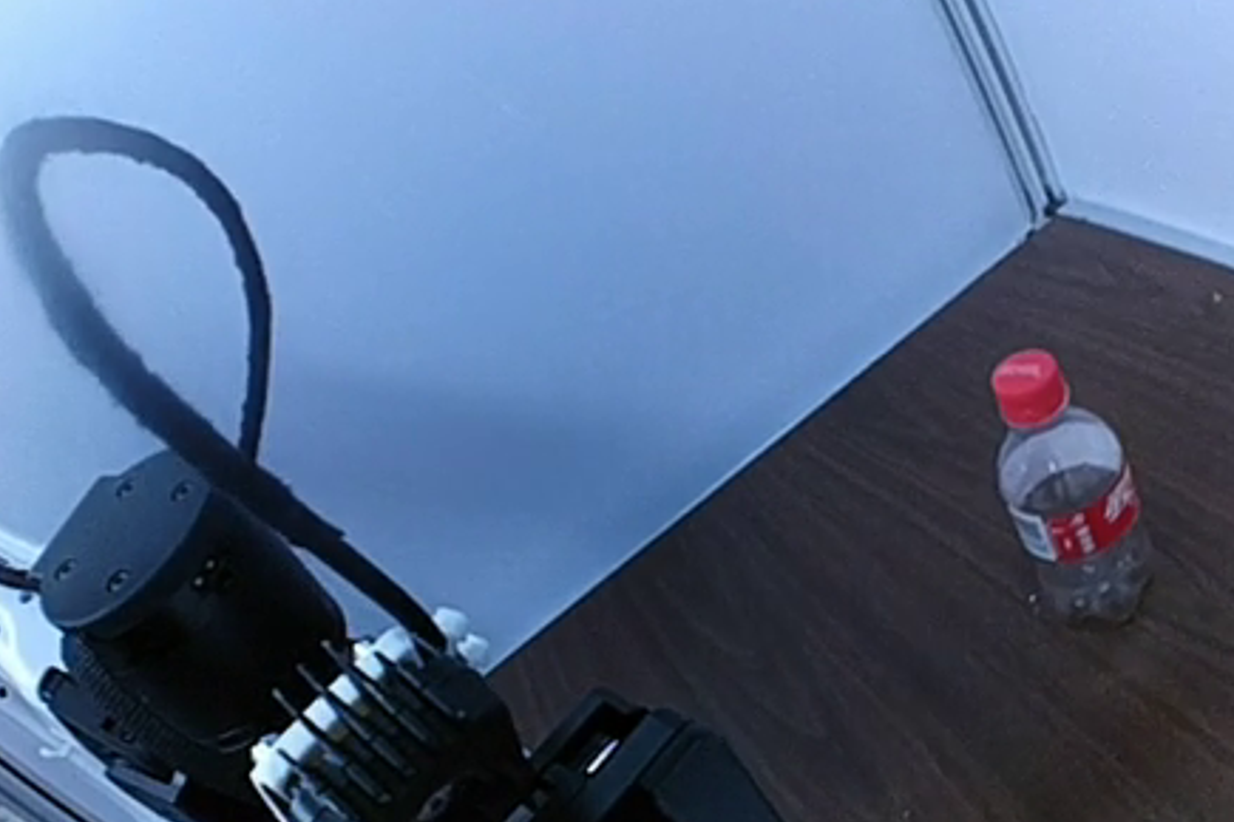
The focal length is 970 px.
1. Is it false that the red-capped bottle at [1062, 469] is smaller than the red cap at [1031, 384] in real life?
Yes
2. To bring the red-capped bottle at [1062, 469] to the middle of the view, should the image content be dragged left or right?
Left
